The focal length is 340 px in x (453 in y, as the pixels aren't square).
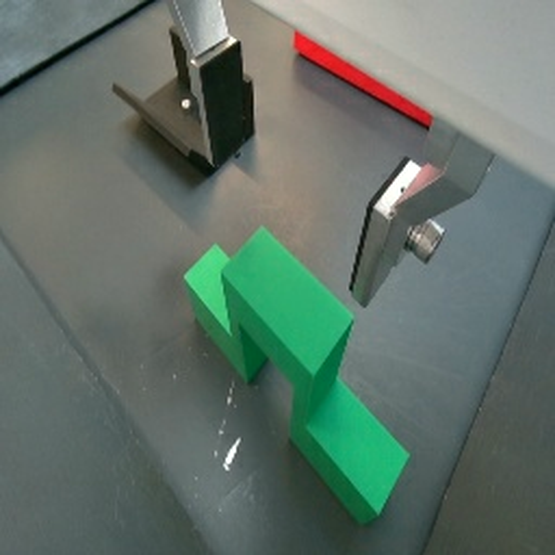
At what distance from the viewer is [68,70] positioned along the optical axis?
423 mm

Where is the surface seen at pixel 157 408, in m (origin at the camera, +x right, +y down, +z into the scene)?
(-0.082, 0.070, 0.241)

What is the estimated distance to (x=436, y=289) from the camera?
0.914 ft

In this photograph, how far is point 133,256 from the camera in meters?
0.298

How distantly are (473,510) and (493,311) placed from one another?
5.03 inches

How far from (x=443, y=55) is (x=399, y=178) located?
44 mm

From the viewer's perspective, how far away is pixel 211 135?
0.159 m

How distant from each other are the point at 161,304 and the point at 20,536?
143mm

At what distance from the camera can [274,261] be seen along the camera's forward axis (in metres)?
0.171

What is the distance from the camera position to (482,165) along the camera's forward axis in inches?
3.06

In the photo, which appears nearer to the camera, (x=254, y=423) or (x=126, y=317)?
(x=254, y=423)

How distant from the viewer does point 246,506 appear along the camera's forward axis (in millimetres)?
214

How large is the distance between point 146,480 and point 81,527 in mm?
39

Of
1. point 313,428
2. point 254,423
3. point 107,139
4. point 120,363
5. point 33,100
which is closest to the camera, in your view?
point 313,428

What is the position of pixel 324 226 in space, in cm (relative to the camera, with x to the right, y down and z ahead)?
(4.8, -3.5, 30.9)

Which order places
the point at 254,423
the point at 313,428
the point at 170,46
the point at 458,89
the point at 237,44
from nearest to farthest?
the point at 458,89 → the point at 237,44 → the point at 313,428 → the point at 254,423 → the point at 170,46

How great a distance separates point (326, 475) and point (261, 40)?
1.334 ft

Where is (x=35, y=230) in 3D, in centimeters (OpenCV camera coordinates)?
(-22.0, -3.3, 31.3)

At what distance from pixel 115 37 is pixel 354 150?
13.63 inches

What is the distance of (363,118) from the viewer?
373 mm

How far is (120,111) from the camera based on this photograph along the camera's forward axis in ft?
1.264

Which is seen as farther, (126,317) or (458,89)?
(126,317)

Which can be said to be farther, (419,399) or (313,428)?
(419,399)
